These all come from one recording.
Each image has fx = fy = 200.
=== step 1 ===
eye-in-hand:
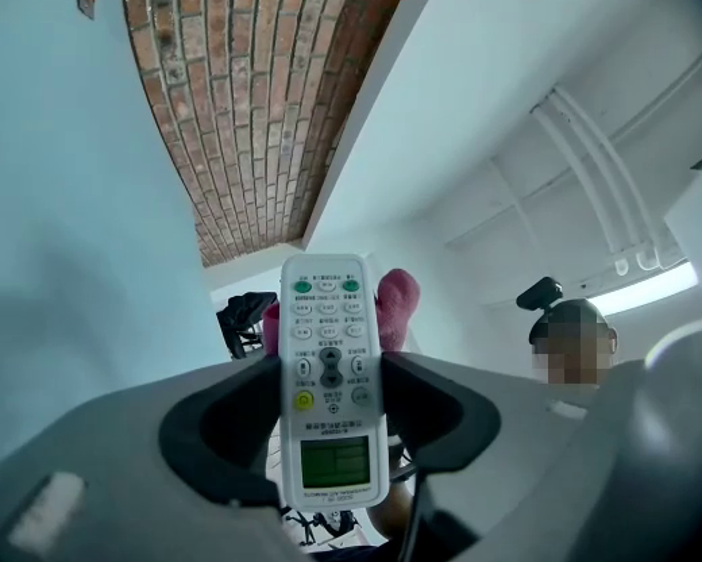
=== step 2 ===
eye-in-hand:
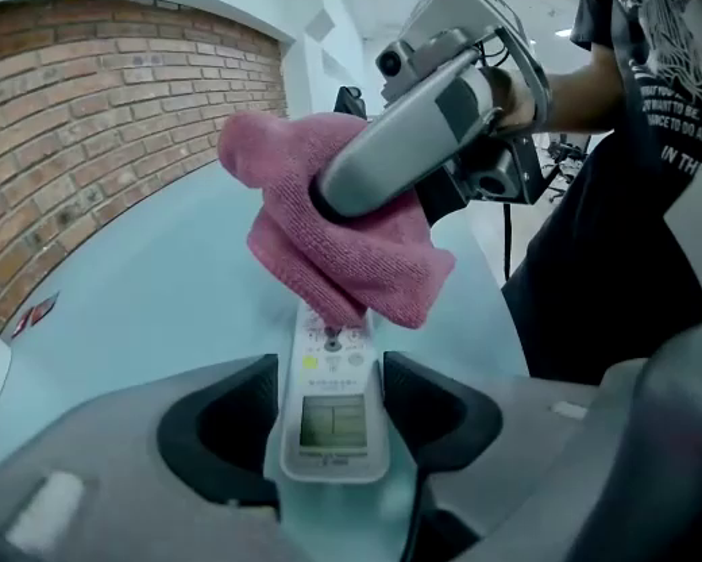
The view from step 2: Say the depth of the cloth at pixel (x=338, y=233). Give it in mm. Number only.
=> 92
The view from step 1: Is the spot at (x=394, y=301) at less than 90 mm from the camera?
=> no
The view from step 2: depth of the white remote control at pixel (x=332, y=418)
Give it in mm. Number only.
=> 64
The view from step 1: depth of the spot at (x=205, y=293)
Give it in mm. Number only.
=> 588
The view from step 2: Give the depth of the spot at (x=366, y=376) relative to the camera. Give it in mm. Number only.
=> 75
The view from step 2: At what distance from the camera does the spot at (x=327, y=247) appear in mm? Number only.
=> 91
